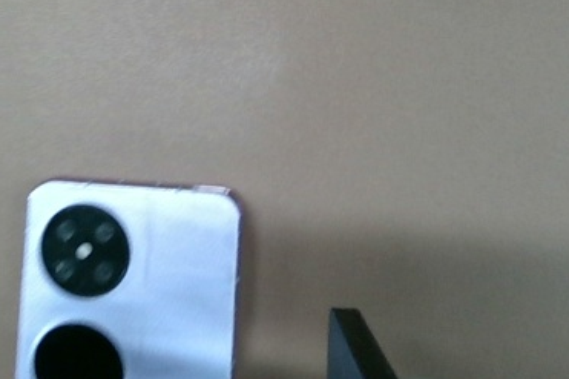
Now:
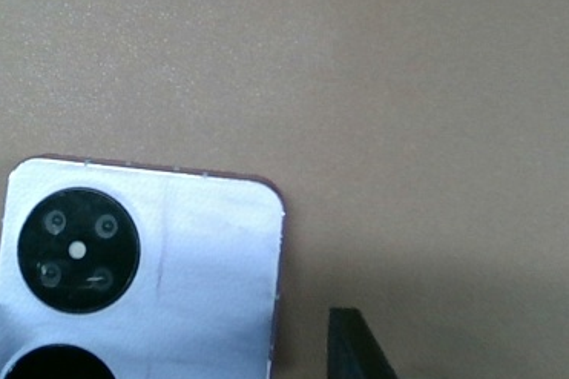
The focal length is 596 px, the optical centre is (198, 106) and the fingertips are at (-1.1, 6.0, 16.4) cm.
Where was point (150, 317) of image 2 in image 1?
[140, 299]
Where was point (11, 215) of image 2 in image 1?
[32, 226]
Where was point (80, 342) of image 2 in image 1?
[90, 320]
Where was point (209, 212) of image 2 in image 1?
[181, 218]
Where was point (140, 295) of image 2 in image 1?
[133, 283]
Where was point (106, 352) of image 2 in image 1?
[110, 326]
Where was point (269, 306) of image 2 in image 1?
[231, 288]
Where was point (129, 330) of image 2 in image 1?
[126, 310]
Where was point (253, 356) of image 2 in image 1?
[220, 327]
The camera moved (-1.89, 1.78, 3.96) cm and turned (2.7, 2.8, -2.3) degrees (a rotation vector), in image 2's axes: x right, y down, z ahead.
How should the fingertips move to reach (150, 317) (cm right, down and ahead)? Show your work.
In image 1: (140, 299)
Lens distortion: small
Without the rotation = (140, 299) rotated by (-2.7, -2.8, 2.3) degrees = (101, 329)
Parallax in x = 101 − 150 = -49 px
Pixels from centre = 101 − 198 = -97 px
Depth = (focal length × move right − pixels from centre × move ahead) ÷ parallax = (596 × (-1.89) − (-97) × 3.96) ÷ (-49) = (-1126.44 − (-384.12)) ÷ (-49) = -742.32 ÷ (-49) = 15.1 cm
Right of the camera = (x − centre x) × depth ÷ focal length = (150 − 198) × 15.1 ÷ 596 = -1.2 cm
Down from the camera = (y − centre y) × depth ÷ focal length = (317 − 106) × 15.1 ÷ 596 = 5.3 cm
From the fingertips = (right, down, depth) − fingertips = (-1.2, 5.3, 15.1) − (-1.1, 6.0, 16.4) = (-0.1, -0.7, -1.3) cm
Would the fingertips close on that exact spot? yes
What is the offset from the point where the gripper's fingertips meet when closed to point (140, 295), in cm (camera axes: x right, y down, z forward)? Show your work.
In image 1: (133, 283)
Lens distortion: small
Without the rotation = (133, 283) rotated by (-2.7, -2.8, 2.3) degrees = (94, 312)
Parallax in x = 94 − 140 = -46 px
Pixels from centre = 94 − 198 = -104 px
Depth = (focal length × move right − pixels from centre × move ahead) ÷ parallax = (596 × (-1.89) − (-104) × 3.96) ÷ (-46) = (-1126.44 − (-411.84)) ÷ (-46) = -714.6 ÷ (-46) = 15.5 cm
Right of the camera = (x − centre x) × depth ÷ focal length = (140 − 198) × 15.5 ÷ 596 = -1.5 cm
Down from the camera = (y − centre y) × depth ÷ focal length = (295 − 106) × 15.5 ÷ 596 = 4.9 cm
From the fingertips = (right, down, depth) − fingertips = (-1.5, 4.9, 15.5) − (-1.1, 6.0, 16.4) = (-0.4, -1.1, -0.9) cm
Would the fingertips close on that exact spot? maybe
